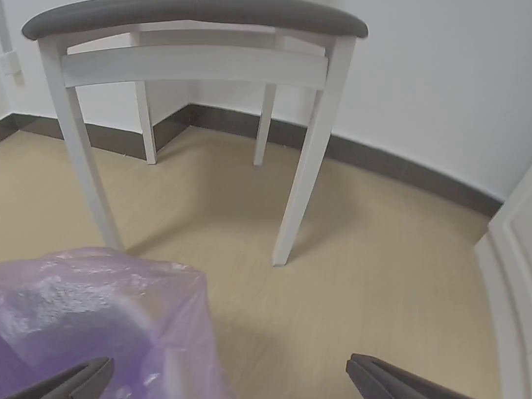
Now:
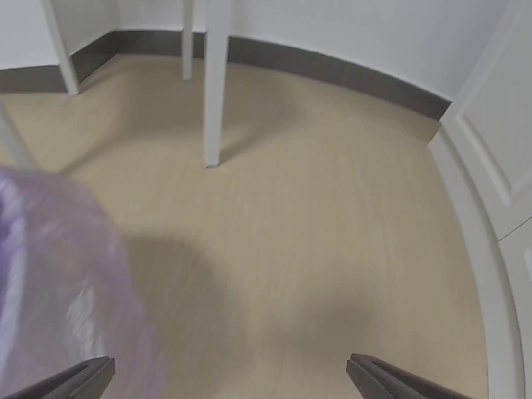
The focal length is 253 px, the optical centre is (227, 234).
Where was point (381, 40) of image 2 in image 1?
[441, 141]
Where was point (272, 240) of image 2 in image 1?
[328, 346]
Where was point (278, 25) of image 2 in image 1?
[346, 120]
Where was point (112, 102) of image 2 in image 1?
[188, 179]
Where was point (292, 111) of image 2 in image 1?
[353, 210]
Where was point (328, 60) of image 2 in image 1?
[389, 157]
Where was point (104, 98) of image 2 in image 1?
[180, 174]
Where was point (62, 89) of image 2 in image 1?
[142, 157]
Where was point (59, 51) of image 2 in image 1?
[144, 122]
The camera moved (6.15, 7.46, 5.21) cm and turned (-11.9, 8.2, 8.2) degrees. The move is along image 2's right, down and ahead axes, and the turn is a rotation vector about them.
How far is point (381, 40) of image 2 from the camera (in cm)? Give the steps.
In image 1: (441, 141)
Lens distortion: too large to triangulate
Depth ≈ 56.9 cm
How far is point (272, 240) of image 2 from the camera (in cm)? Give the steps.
In image 1: (328, 346)
Lens distortion: too large to triangulate
Depth ≈ 40.2 cm
